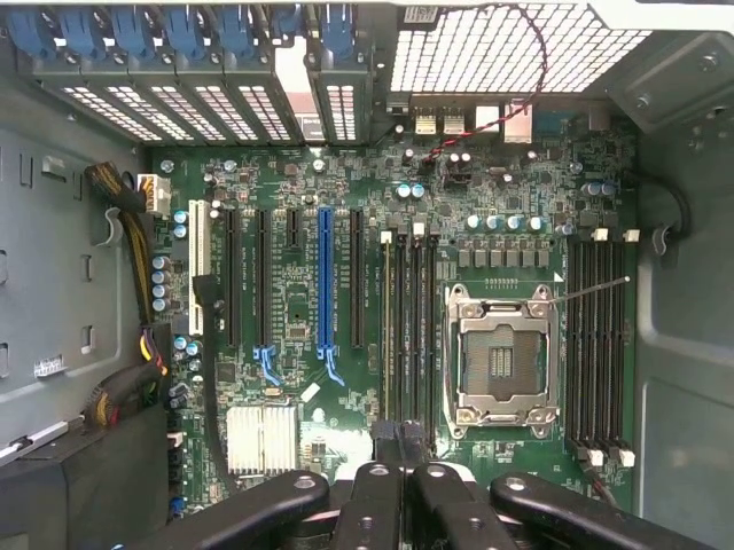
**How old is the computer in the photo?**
Can't tell from the photo

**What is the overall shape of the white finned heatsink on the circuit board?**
Roughly square

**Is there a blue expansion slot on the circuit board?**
Yes, there is

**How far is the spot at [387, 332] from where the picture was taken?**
Roughly 30.1 centimetres.

